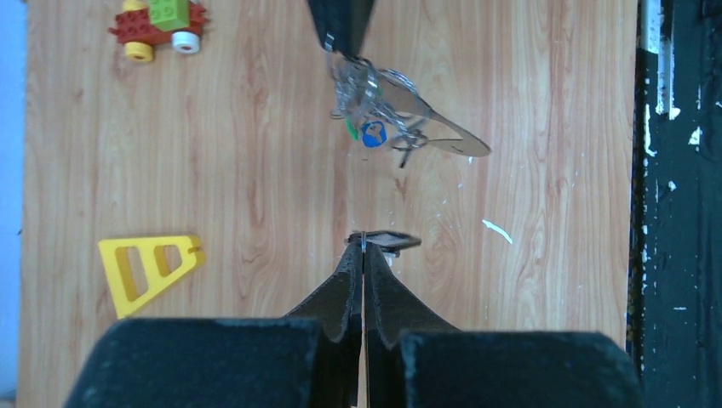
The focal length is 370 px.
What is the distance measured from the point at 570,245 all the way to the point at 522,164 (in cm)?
8.5

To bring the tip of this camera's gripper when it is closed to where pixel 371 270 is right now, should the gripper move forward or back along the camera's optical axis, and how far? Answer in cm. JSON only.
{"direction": "back", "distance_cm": 3.8}

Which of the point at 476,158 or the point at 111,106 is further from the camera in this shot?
the point at 111,106

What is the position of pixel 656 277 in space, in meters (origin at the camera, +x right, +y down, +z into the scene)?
(0.250, 0.061, 0.316)

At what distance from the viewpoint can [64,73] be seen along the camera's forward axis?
46.7 centimetres

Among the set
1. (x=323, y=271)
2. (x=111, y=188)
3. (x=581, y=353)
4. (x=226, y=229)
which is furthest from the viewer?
(x=111, y=188)

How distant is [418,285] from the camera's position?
363 mm

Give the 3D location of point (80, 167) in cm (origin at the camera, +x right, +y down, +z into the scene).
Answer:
(-36.3, -5.0, 46.0)

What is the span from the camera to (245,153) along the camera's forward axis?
16.02 inches

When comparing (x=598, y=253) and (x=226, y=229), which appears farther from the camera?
(x=226, y=229)

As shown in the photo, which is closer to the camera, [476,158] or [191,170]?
[476,158]

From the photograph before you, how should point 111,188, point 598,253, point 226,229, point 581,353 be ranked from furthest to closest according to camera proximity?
point 111,188 → point 226,229 → point 598,253 → point 581,353

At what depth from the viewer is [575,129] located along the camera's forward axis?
0.33m

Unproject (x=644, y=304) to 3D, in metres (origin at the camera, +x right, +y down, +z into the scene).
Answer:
(0.242, 0.085, 0.318)

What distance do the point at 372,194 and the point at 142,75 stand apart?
1.047ft

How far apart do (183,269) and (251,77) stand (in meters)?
0.23

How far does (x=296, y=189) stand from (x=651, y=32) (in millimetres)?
359

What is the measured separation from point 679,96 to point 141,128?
1.818 feet

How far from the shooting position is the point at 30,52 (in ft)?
1.57

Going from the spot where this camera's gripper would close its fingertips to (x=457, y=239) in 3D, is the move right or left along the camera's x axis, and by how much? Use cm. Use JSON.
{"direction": "right", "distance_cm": 8.8}

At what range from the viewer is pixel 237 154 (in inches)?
16.09

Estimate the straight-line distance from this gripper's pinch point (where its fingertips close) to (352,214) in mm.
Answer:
230

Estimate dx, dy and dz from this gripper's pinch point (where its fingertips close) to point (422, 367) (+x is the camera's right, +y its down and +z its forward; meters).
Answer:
(0.006, -0.003, -0.117)

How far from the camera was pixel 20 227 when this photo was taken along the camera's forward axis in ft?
1.61

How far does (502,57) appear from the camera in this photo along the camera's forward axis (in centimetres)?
34.5

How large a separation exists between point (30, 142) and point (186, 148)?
24.1cm

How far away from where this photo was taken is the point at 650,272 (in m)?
0.32
